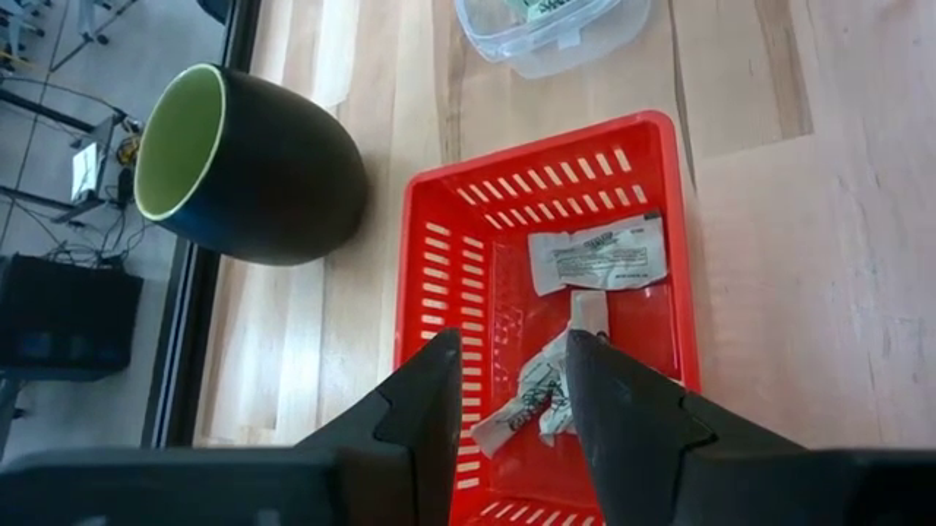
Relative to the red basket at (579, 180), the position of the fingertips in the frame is lower.
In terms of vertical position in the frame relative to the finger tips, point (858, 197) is further up.
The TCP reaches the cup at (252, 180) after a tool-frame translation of 12 cm to the left, 2 cm up and 13 cm forward.
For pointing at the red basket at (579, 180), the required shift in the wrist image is up.
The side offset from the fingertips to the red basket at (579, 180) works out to 3 cm to the right.
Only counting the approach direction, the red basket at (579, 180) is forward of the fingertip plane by 10 cm.
